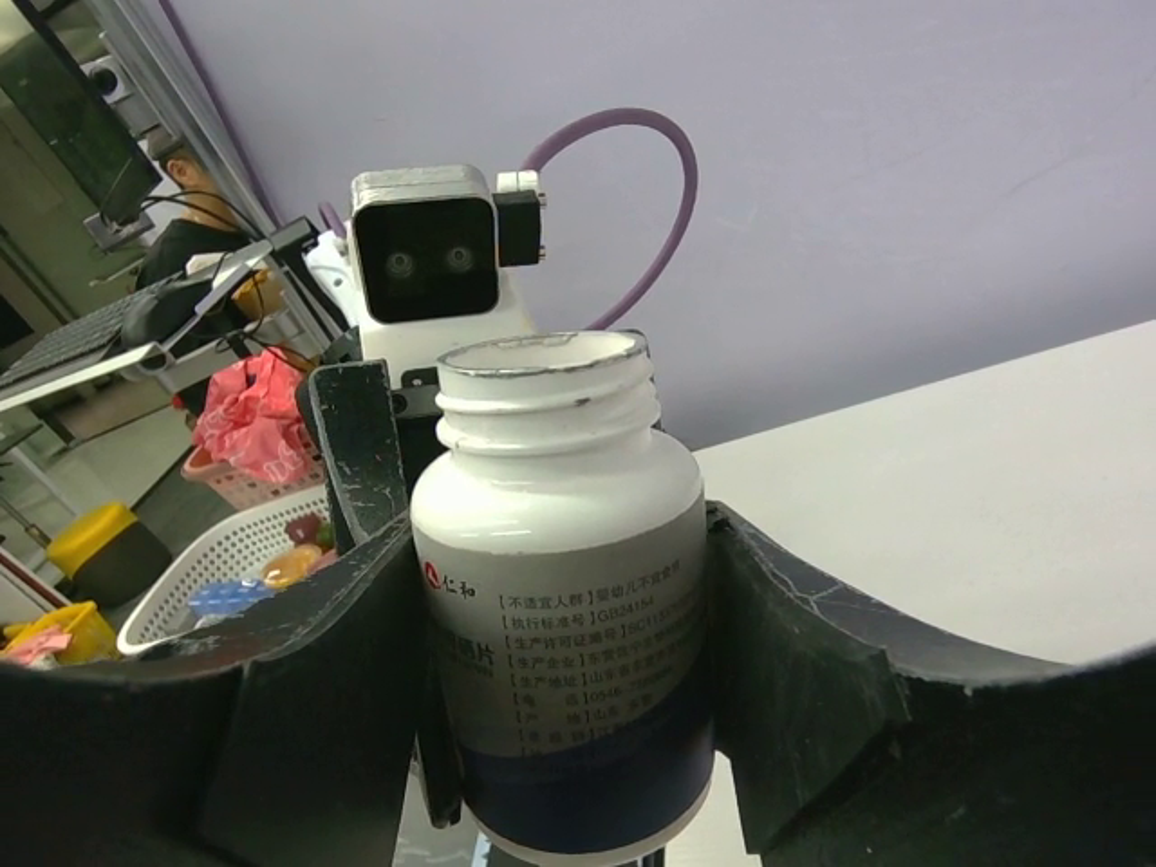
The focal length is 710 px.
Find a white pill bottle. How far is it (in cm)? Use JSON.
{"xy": [560, 515], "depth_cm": 10.4}
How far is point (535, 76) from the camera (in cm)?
63.6
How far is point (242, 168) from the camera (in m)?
0.71
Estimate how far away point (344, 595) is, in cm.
9.4
